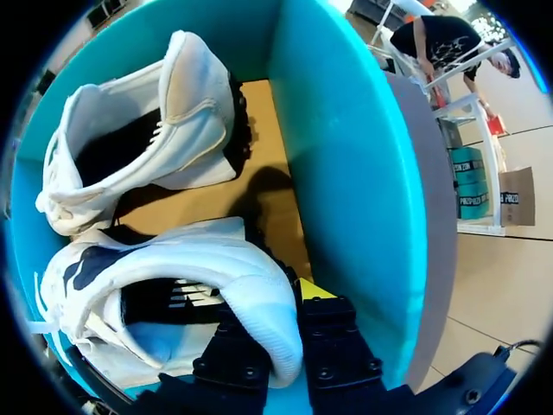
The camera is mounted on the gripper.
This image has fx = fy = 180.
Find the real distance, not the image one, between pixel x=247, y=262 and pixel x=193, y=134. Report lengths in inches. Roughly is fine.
3 inches
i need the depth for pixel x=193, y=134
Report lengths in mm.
80 millimeters
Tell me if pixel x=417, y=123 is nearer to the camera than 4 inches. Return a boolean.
false
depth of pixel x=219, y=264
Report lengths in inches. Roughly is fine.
3 inches
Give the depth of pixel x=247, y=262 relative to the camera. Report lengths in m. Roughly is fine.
0.08 meters
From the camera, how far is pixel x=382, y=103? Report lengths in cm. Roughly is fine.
5 centimeters
